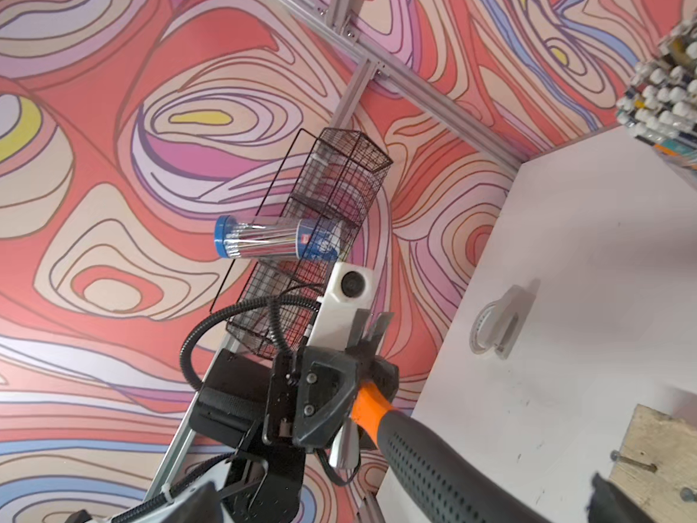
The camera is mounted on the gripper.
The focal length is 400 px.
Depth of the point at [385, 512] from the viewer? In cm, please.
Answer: ~70.3 centimetres
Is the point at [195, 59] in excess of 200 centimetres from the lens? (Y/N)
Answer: N
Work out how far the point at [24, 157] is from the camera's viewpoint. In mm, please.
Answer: ~691 millimetres
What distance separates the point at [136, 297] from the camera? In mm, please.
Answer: ~715 millimetres
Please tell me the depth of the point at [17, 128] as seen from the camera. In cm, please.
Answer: ~69.0 centimetres
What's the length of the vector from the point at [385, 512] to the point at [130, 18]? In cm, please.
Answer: ~89.4 centimetres
